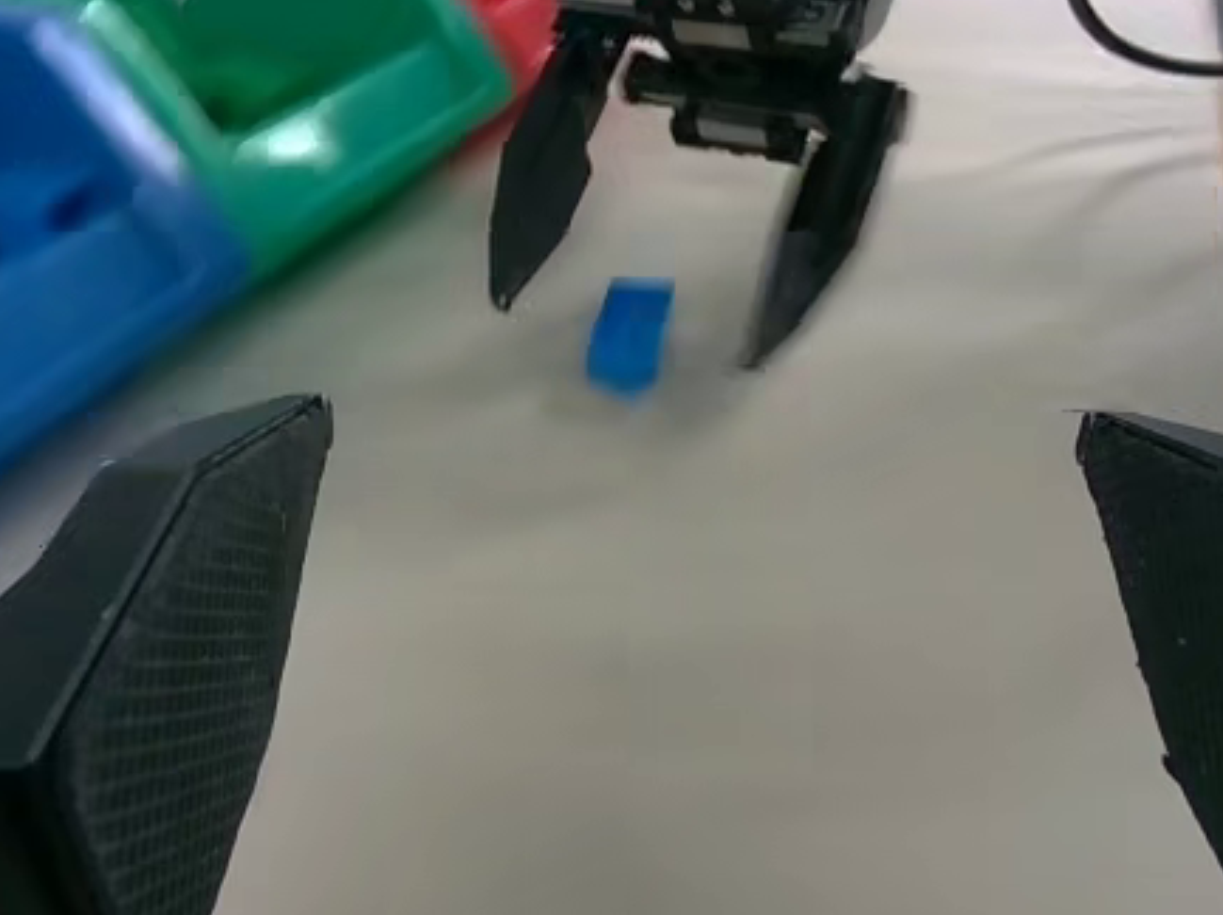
Operator: I'm curious how wide the block is. I need it in m. Tell me briefly.
Robot: It measures about 0.016 m.
Operator: How far back from the lens is the block in m? Tell me briefly.
Robot: 0.240 m or so.
